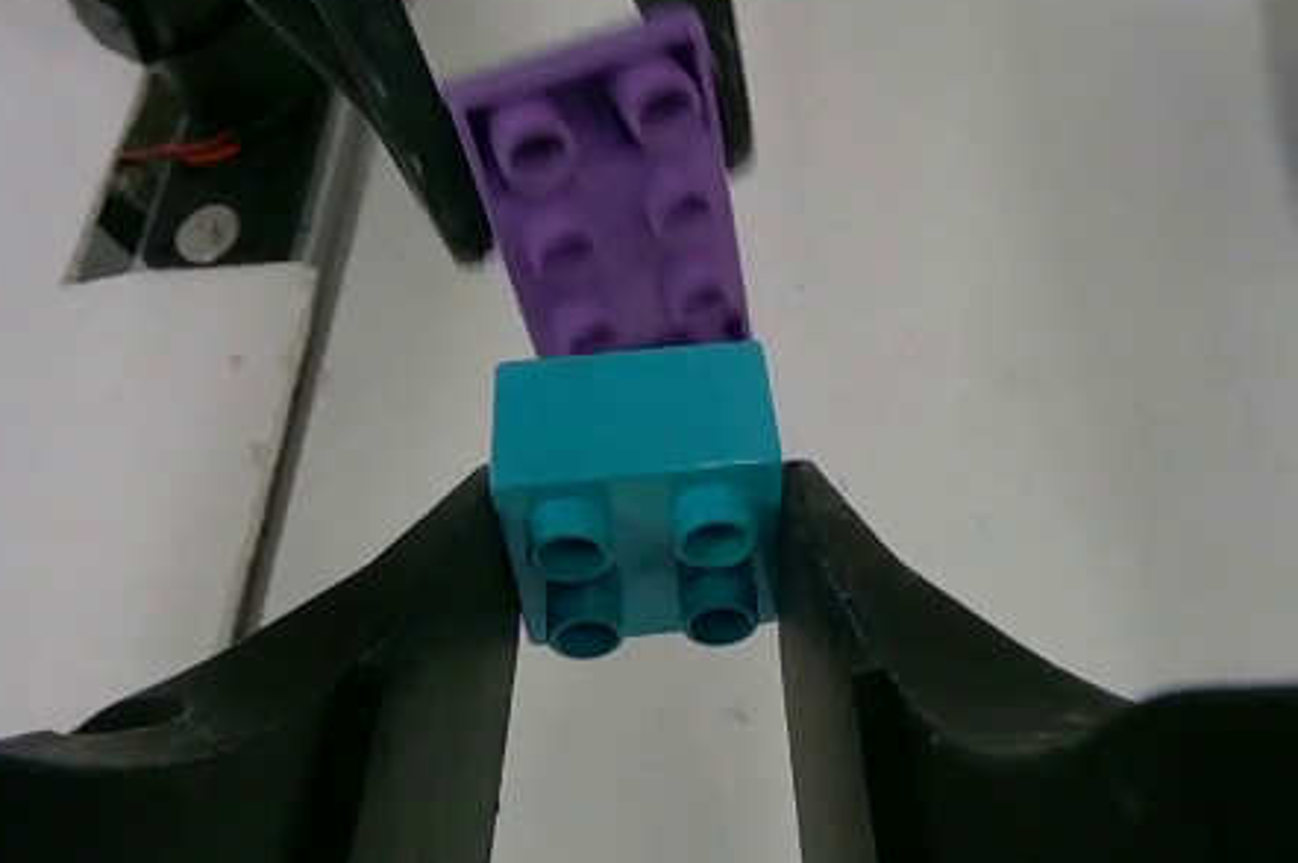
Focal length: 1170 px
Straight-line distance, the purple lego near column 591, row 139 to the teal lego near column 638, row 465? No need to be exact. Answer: 0.04 meters
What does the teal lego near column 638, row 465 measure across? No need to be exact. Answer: 0.03 meters
